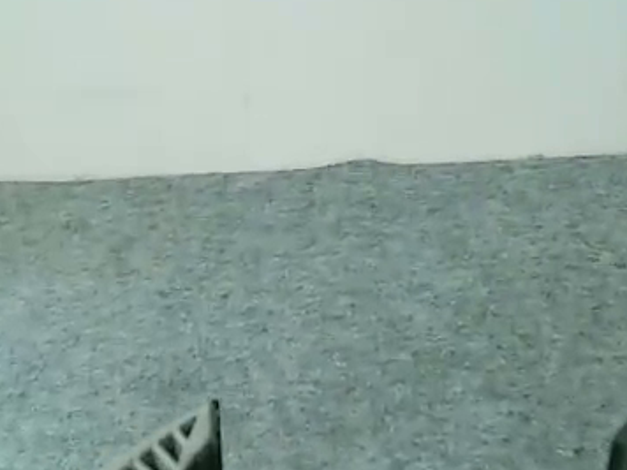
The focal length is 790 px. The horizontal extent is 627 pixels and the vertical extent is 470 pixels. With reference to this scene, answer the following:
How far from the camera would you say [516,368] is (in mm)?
347

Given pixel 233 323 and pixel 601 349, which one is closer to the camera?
pixel 601 349

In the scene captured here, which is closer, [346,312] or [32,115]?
[346,312]

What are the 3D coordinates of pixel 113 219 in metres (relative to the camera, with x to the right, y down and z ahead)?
(-0.126, -0.010, 0.499)

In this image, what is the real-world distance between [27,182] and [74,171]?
38mm

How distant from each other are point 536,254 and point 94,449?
0.774ft

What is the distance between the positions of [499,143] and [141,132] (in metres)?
0.227

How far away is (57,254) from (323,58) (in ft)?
0.646

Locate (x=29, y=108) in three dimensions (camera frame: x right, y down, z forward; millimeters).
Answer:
(-187, -83, 527)

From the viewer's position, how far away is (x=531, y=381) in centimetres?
34.0

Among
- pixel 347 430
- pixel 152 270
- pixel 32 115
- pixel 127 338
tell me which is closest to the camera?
pixel 347 430

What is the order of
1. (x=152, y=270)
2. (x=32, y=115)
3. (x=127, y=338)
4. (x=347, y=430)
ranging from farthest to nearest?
(x=32, y=115) > (x=152, y=270) > (x=127, y=338) > (x=347, y=430)

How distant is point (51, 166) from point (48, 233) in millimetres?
71

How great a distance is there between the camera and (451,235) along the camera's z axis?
433mm

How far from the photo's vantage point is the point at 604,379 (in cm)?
33.5

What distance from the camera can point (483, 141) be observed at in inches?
18.99

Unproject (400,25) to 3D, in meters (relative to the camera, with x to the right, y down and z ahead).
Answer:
(0.049, -0.117, 0.453)

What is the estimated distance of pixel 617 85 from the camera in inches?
17.69

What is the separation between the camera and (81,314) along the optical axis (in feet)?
1.399

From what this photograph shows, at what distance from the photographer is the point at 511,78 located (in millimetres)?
458

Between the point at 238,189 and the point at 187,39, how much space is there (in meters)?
0.094

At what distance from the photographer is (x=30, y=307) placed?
44.0 cm

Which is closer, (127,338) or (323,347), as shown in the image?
(323,347)
